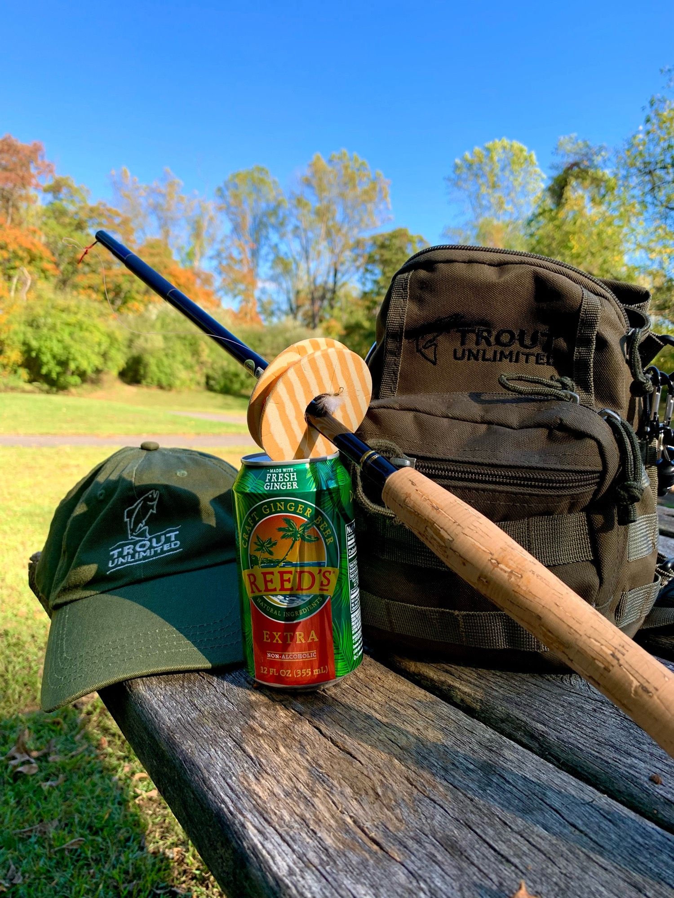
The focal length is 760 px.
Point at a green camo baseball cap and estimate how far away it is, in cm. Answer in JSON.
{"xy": [139, 572], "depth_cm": 51.5}
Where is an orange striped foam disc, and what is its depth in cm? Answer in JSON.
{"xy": [303, 390], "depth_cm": 39.7}
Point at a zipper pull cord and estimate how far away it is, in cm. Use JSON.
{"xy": [629, 467], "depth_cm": 40.4}
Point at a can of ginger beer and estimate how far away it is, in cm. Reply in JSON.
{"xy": [296, 571], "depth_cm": 39.0}
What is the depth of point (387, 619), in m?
0.441
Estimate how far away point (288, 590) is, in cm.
39.0
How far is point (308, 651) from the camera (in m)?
0.395
